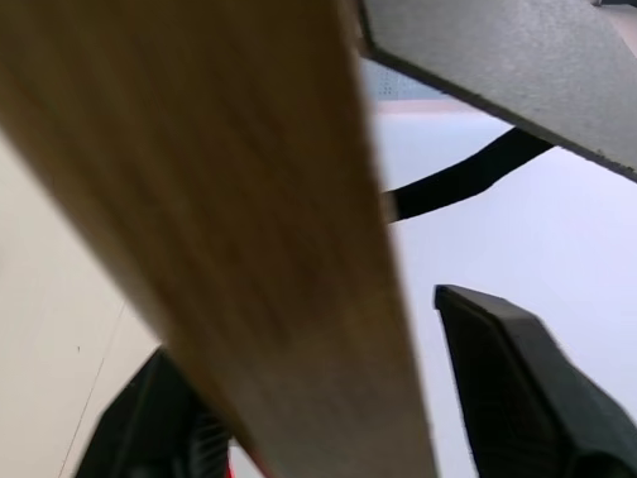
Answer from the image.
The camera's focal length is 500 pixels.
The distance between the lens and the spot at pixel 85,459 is 6 cm.
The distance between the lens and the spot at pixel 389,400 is 7 cm.
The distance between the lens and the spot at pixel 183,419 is 6 cm.
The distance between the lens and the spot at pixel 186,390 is 7 cm.
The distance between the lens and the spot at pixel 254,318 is 6 cm.
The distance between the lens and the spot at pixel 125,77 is 5 cm.
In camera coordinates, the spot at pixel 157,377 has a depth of 7 cm.
